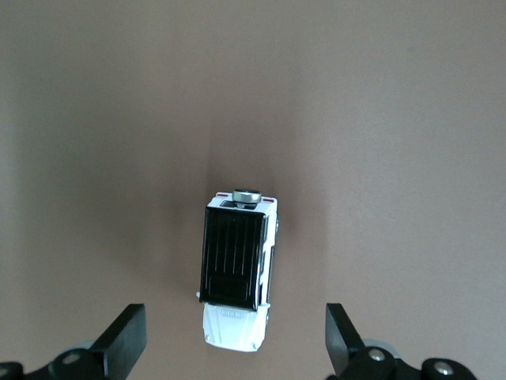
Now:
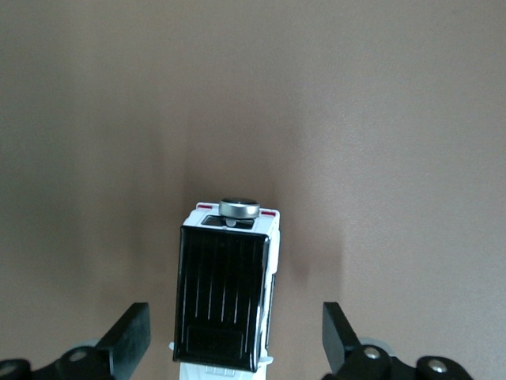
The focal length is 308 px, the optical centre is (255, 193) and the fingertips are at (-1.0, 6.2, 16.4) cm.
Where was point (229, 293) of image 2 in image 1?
[238, 254]
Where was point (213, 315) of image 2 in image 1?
[227, 269]
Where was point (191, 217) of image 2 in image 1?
[213, 201]
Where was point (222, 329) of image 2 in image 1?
[233, 279]
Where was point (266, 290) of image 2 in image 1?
[263, 253]
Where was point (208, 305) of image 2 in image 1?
[223, 262]
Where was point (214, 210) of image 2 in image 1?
[229, 197]
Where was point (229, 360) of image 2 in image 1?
[238, 301]
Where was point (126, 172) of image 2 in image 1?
[164, 167]
